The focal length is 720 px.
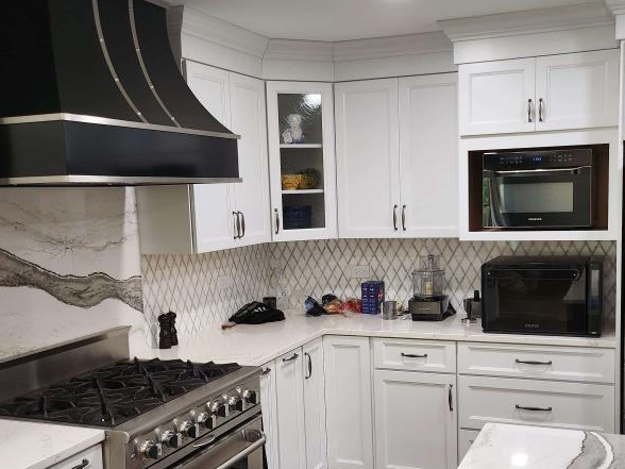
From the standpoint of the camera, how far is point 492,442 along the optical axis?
77.0 inches

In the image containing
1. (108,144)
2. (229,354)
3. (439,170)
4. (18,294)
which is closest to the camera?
(108,144)

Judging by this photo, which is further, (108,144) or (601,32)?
(601,32)

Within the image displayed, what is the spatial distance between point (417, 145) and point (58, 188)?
192 centimetres

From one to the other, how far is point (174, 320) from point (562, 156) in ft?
6.75

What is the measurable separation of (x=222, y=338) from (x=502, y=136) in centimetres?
174

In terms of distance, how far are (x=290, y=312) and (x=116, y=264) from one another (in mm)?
1479

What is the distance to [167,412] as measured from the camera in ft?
8.00

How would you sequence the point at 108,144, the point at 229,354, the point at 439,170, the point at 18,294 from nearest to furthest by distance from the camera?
the point at 108,144, the point at 18,294, the point at 229,354, the point at 439,170

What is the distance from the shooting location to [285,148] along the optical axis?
156 inches

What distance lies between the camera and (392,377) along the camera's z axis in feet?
12.1

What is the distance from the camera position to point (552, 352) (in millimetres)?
3373

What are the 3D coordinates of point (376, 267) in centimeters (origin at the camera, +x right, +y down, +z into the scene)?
(39, 20, 434)

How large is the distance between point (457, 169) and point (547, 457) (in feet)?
7.06

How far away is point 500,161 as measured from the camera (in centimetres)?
359

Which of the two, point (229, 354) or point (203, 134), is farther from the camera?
point (229, 354)

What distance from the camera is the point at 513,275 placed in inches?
137

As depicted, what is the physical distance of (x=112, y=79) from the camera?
2.50 m

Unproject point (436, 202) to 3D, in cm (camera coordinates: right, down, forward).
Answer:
(68, -17, 392)

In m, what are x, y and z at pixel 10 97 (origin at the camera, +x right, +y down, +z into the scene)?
(-0.93, -0.42, 2.29)

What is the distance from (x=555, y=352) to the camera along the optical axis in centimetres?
337

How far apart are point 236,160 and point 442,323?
1.56 metres

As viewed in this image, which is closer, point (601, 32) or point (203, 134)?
point (203, 134)
